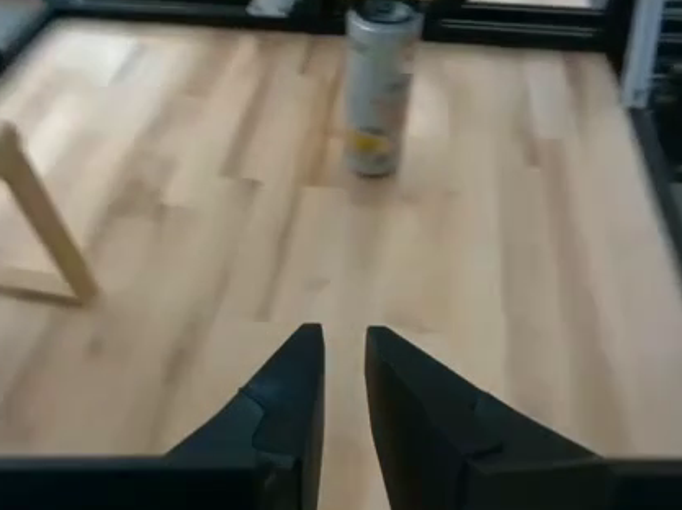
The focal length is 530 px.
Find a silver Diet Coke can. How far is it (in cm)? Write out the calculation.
Location: (383, 22)
Endpoints: (347, 82), (409, 84)
Apparent size = sqrt((409 - 347)**2 + (84 - 82)**2) = 62 px
Actual size ~ 5.1 cm
Distance from the camera = focal length * actual size / apparent size = 530 * 5.1 / 62 = 43.6 cm
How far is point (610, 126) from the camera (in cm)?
54.4
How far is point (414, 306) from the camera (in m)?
0.41
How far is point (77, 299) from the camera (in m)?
0.42
